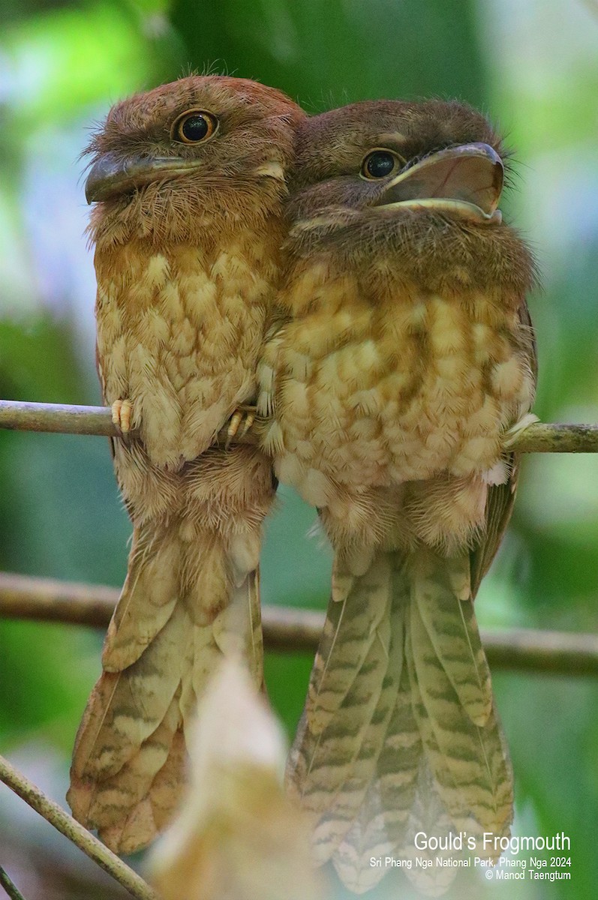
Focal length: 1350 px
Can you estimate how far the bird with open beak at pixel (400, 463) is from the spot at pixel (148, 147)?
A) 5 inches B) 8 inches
A
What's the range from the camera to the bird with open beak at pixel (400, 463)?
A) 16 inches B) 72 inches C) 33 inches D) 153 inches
A
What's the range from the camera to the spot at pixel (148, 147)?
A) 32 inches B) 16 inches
B
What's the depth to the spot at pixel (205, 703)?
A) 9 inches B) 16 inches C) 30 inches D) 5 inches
B
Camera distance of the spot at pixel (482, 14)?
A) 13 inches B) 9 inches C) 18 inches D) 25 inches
C
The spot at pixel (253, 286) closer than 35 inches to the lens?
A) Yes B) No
A
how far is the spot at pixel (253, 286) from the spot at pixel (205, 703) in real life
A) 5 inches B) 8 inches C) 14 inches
A
